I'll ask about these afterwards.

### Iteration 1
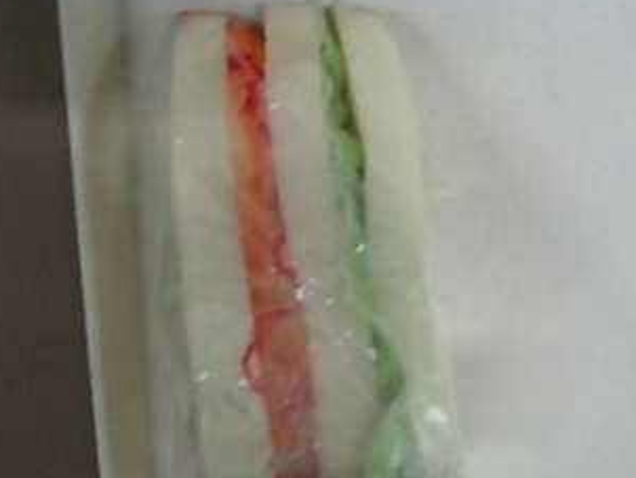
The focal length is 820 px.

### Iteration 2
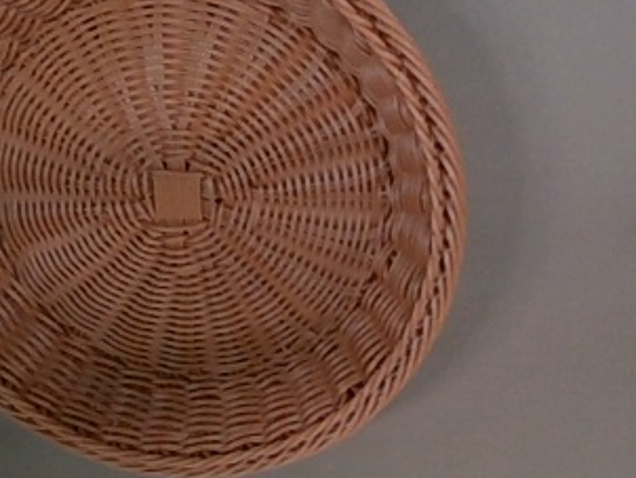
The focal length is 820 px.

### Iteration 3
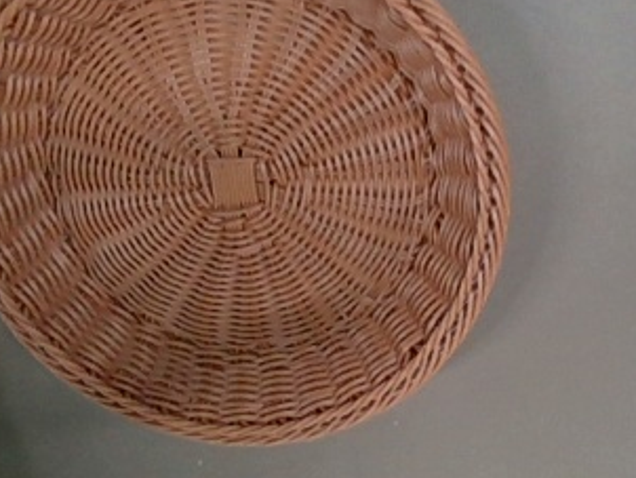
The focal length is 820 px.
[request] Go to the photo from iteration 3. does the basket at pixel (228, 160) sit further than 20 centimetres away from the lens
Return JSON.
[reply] {"result": true}
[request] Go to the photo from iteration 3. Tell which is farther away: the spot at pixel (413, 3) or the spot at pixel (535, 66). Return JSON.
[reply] {"result": "spot at pixel (535, 66)"}
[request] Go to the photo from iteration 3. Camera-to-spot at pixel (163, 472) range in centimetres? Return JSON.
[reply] {"result_cm": 55.4}
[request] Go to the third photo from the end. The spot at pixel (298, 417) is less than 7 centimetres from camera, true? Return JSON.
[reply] {"result": false}
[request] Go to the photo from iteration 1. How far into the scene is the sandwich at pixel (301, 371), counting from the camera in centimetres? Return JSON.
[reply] {"result_cm": 13.5}
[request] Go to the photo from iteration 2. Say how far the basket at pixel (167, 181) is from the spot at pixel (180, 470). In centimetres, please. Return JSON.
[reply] {"result_cm": 15.5}
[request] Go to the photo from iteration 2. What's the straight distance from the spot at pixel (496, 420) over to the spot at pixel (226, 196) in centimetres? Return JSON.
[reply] {"result_cm": 20.3}
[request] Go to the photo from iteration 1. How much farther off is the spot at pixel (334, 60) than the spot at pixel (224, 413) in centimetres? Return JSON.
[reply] {"result_cm": 3.2}
